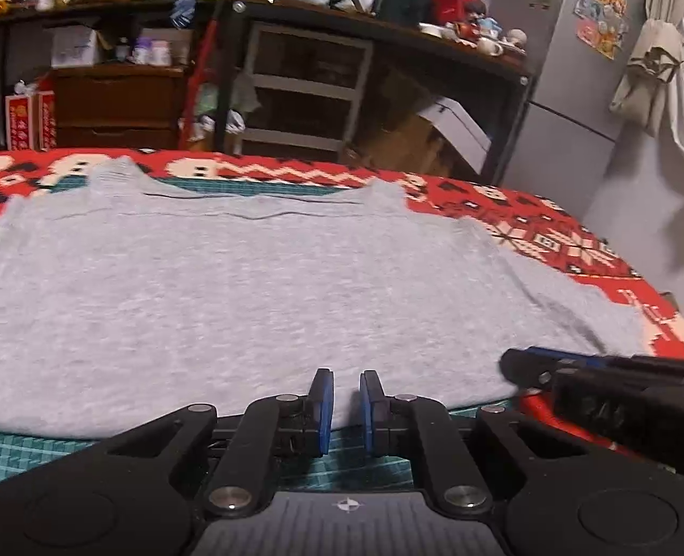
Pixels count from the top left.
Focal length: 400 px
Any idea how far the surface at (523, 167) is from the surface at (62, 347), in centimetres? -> 145.8 cm
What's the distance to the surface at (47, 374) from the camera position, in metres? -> 0.135 m
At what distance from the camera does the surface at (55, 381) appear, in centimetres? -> 13.5 cm
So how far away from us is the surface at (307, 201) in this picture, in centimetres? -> 30.9 cm
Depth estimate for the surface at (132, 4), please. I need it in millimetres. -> 898 mm
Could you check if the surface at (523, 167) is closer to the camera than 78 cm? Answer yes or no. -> No
